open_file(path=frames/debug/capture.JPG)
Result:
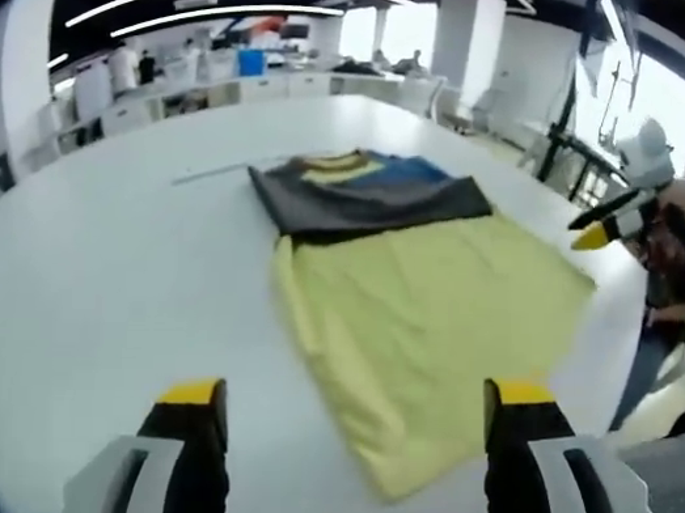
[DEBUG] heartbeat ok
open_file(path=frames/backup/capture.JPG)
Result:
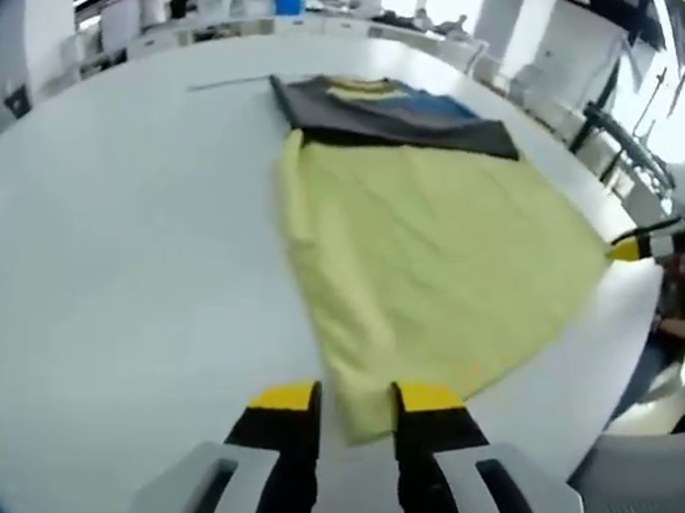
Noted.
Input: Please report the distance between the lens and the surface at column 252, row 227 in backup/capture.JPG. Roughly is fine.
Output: About 0.17 metres.
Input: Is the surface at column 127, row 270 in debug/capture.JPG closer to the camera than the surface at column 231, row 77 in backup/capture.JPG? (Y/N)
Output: Y.
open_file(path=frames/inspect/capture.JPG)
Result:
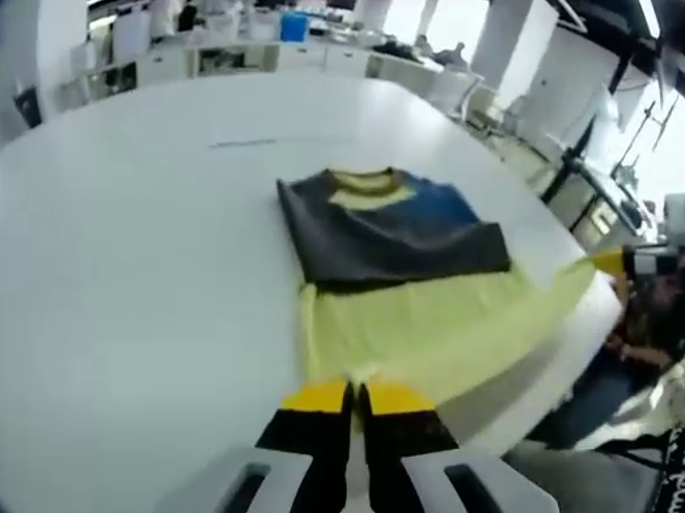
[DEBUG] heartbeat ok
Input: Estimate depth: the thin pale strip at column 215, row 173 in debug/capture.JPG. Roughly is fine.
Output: About 0.39 metres.
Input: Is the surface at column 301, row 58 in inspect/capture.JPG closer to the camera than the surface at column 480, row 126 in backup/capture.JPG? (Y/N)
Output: N.
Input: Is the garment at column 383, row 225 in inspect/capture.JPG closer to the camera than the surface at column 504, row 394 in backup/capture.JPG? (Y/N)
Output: N.
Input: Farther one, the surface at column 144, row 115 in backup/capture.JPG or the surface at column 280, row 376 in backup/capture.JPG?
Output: The surface at column 144, row 115 in backup/capture.JPG.
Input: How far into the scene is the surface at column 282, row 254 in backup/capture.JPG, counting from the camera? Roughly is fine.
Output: About 0.16 metres.
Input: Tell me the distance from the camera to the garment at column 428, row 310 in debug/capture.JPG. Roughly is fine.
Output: About 0.22 metres.
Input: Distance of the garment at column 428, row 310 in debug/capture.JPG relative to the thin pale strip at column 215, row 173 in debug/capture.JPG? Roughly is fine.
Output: About 0.37 metres.
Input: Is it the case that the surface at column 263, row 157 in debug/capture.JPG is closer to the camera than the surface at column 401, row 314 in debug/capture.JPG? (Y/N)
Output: N.
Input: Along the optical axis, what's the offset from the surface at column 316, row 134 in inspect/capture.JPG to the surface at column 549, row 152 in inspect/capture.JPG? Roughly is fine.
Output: About 2.76 metres.
